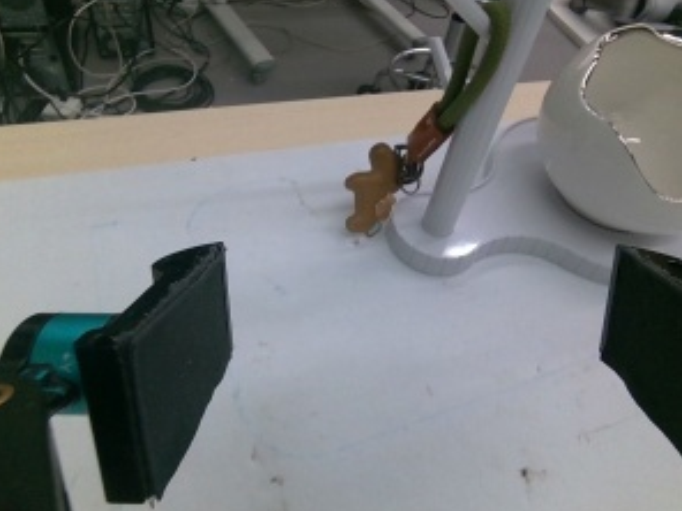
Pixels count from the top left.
How far away does the spot at 505,5 sit from the point where this was shot? Measure in meters.

0.20 m

Does the gap between the lens and the spot at 554,344 exceed 0.1 m? True or false?

true

how far away is the spot at 102,440 from the camera in this shot
Measure in meters.

0.07 m

